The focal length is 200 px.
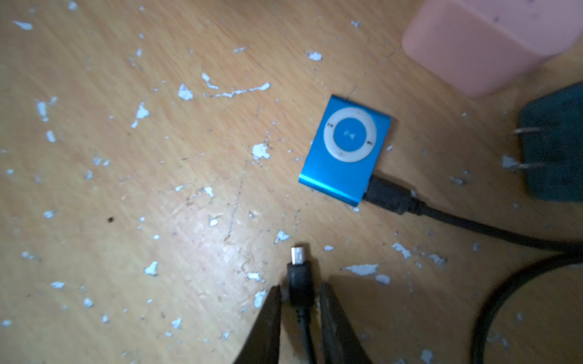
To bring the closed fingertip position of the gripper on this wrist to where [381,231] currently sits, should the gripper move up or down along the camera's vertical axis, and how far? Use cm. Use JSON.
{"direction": "up", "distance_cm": 2.8}

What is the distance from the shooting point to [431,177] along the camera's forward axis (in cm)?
9.6

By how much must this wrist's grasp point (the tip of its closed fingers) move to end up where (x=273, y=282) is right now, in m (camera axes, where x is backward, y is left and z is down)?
(-0.004, 0.011, -0.004)

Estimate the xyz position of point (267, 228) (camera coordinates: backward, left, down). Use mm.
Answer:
(-101, 13, 22)

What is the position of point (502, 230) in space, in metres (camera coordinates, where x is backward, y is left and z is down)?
(-0.090, -0.092, 0.021)

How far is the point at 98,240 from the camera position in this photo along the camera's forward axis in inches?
4.24

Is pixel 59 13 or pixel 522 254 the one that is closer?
pixel 522 254

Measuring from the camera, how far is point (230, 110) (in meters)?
0.105

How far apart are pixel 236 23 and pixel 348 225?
11.3 cm

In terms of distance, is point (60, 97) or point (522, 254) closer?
point (522, 254)

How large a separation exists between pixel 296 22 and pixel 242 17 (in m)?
0.029

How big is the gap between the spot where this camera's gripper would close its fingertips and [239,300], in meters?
0.029

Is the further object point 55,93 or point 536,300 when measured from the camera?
point 55,93

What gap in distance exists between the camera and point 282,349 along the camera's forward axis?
0.098m

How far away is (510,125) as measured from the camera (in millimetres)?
95

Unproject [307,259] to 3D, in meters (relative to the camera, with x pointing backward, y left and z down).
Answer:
(-0.099, -0.006, 0.036)

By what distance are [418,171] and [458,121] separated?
29 mm

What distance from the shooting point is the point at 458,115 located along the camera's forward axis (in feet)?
0.317

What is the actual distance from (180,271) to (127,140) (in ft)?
0.232

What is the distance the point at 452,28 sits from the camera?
0.253ft

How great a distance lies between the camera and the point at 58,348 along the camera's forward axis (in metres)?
0.107

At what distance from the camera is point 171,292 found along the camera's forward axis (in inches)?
4.07

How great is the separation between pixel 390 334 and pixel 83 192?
17.0cm

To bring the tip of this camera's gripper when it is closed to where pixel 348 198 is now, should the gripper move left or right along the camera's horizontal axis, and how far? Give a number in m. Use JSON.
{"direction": "right", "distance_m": 0.022}

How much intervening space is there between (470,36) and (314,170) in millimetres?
74
